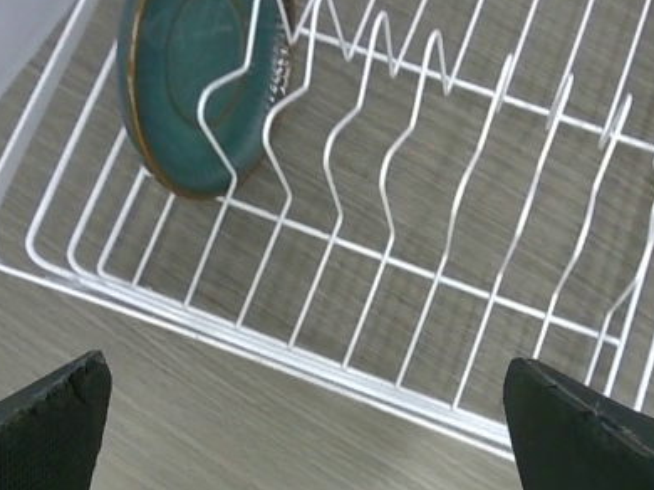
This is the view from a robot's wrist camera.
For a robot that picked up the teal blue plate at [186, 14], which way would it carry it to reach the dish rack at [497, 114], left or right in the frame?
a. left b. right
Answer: b
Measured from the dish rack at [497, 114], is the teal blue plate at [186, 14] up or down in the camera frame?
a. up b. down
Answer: a
